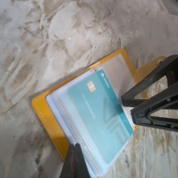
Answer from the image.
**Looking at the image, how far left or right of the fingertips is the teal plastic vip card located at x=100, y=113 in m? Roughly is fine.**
That's 0.03 metres to the right.

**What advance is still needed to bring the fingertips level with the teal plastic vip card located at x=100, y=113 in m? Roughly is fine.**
About 0.03 metres, forward only.

